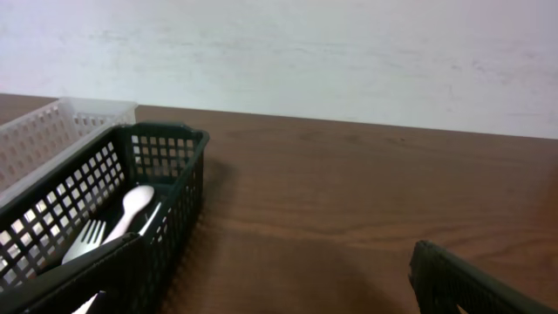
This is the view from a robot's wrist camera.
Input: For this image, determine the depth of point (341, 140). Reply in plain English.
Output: About 53.2 centimeters from the camera.
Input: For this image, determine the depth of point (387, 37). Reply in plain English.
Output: About 50.4 centimeters from the camera.
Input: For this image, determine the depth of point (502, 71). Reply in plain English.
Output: About 51.5 centimeters from the camera.
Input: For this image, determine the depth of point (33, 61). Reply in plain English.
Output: About 61.5 centimeters from the camera.
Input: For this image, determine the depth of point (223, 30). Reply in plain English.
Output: About 53.0 centimeters from the camera.
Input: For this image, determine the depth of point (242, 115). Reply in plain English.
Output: About 61.2 centimeters from the camera.
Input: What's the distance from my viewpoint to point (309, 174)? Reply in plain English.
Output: 43.4 centimeters from the camera.
